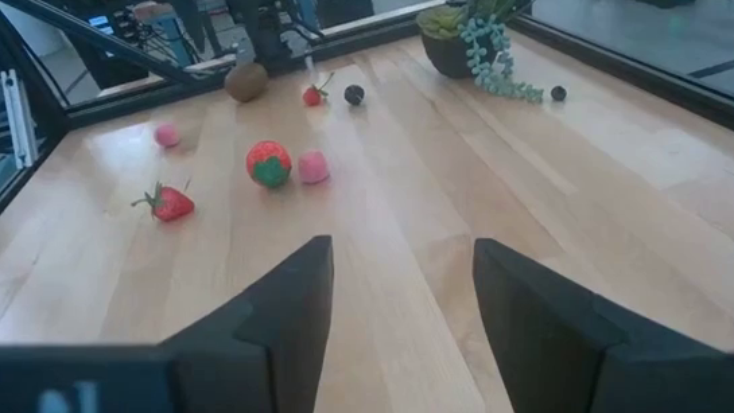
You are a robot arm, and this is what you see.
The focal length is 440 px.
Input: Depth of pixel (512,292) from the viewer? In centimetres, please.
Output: Estimated at 8.6 centimetres.
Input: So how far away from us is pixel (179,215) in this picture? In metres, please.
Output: It's about 0.409 metres away.
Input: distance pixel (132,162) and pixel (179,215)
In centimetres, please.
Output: About 17.6 centimetres, straight-line.
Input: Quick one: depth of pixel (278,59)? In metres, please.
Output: Maybe 0.668 metres.
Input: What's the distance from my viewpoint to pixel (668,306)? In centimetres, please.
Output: 23.9 centimetres from the camera.
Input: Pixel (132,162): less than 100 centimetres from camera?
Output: Yes.
